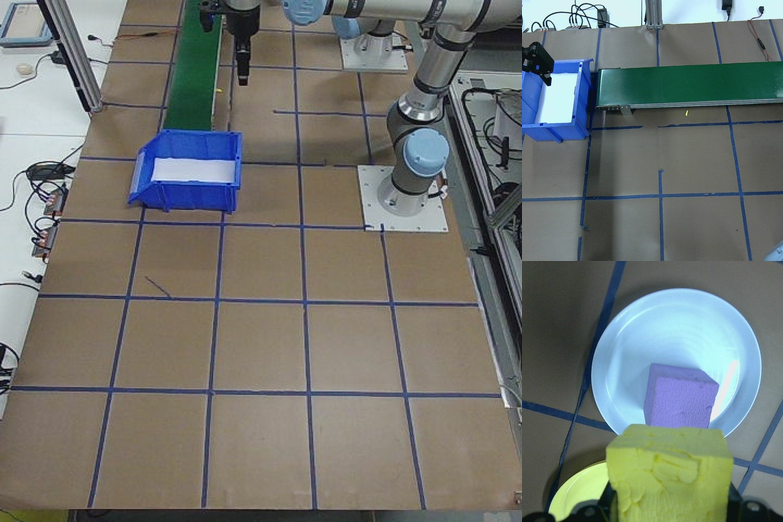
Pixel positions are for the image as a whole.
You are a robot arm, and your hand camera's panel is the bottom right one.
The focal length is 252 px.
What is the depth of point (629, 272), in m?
0.258
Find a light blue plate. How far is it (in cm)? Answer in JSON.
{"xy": [636, 342], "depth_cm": 27.3}
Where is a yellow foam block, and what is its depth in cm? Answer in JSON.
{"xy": [668, 474], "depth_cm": 11.7}
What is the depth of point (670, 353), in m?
0.279
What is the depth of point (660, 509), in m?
0.120
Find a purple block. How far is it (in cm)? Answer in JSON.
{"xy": [680, 396], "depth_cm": 23.1}
